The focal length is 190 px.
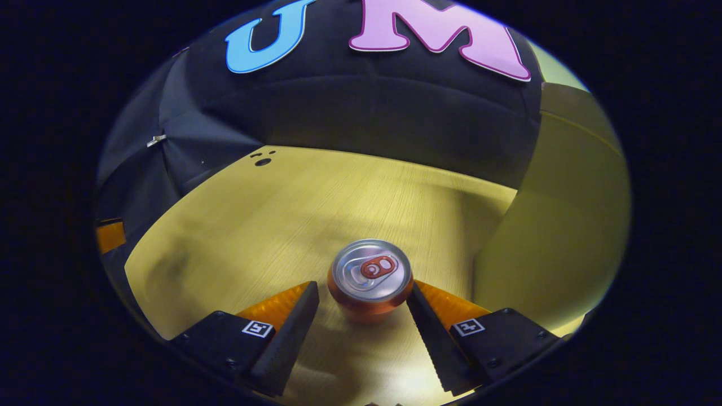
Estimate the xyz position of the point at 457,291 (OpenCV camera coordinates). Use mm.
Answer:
(133, 128, 196)

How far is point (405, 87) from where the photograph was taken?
0.893 feet

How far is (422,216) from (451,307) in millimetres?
236

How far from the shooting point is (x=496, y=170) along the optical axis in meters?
0.364

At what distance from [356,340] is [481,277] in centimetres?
18.3

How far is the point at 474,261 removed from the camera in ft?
0.758

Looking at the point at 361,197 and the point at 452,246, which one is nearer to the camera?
the point at 452,246

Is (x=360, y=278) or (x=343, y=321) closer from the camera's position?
(x=360, y=278)

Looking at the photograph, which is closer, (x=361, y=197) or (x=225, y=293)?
(x=225, y=293)

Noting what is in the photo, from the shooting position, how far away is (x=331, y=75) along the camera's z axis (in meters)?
0.283

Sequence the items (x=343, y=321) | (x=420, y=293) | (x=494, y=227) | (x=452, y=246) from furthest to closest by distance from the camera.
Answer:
1. (x=494, y=227)
2. (x=452, y=246)
3. (x=343, y=321)
4. (x=420, y=293)

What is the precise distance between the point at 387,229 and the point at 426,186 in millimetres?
173

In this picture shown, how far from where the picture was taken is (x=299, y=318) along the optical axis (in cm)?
8.8

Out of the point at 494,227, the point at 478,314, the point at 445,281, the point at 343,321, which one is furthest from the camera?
the point at 494,227

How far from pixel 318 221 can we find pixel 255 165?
0.357 m

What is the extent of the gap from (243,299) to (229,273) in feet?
0.191

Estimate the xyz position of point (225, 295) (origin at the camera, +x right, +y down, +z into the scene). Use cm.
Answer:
(-19.6, 14.3, 17.3)

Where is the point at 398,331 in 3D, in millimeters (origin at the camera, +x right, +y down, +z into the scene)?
(44, 161, 158)

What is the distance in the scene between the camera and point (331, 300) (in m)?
0.193

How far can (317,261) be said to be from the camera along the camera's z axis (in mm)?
240

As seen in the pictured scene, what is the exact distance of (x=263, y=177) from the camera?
41.8cm

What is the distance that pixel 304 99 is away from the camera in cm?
36.1

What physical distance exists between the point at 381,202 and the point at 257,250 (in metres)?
0.241
